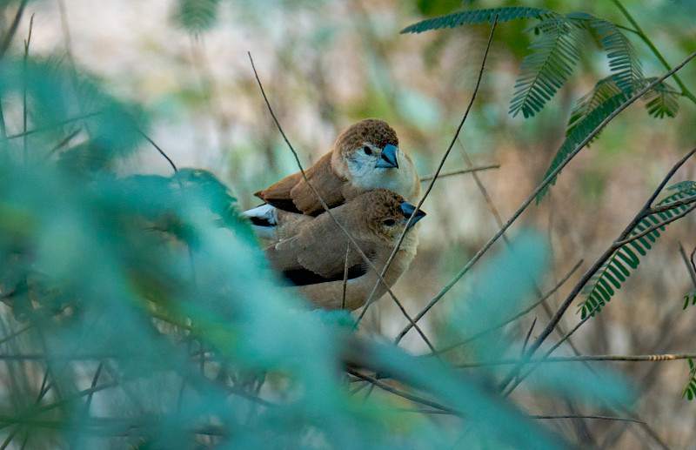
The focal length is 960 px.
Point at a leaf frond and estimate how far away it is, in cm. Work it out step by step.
Position in the image: (478, 18)
Edges: (401, 30), (552, 11)
Size in pixels = sqrt((552 - 401)^2 + (30 - 11)^2) = 152 px
Real size: about 4.4 cm
Depth = focal length * real size / size in pixels = 960 * 4.4 / 152 = 27.8 cm
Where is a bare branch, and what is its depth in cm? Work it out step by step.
Position in the image: (437, 173)
Edges: (358, 322), (497, 14)
Size in pixels = sqrt((497 - 358)^2 + (322 - 14)^2) = 338 px
Real size: about 8.7 cm
Depth = focal length * real size / size in pixels = 960 * 8.7 / 338 = 24.7 cm
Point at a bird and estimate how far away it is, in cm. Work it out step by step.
Position in the image: (338, 177)
Edges: (250, 219), (401, 150)
Size in pixels = sqrt((401 - 250)^2 + (219 - 150)^2) = 166 px
Real size: about 6.2 cm
Depth = focal length * real size / size in pixels = 960 * 6.2 / 166 = 35.9 cm
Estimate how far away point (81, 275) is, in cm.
15.8
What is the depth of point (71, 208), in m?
0.161
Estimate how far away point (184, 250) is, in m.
0.168
